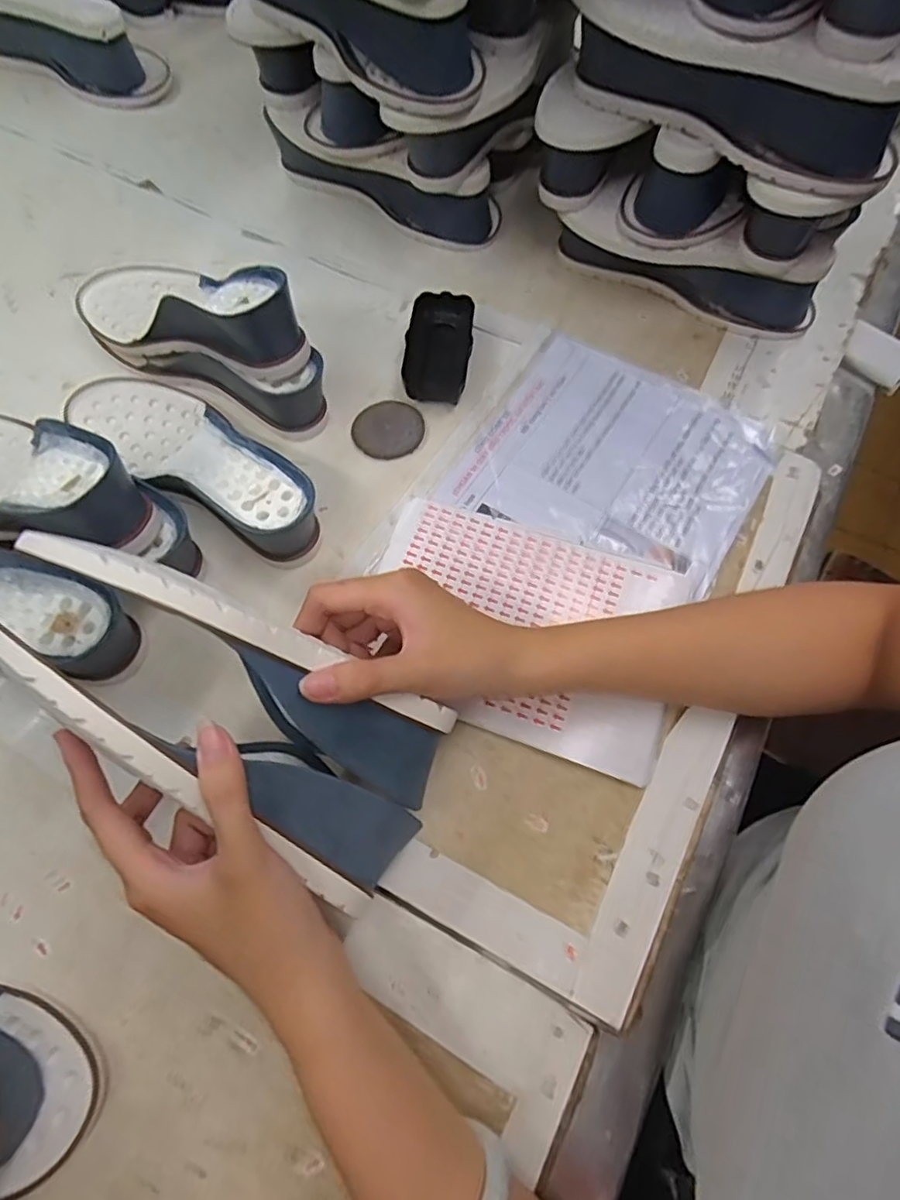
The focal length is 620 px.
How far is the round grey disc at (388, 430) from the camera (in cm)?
49.9
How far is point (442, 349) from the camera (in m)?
0.516
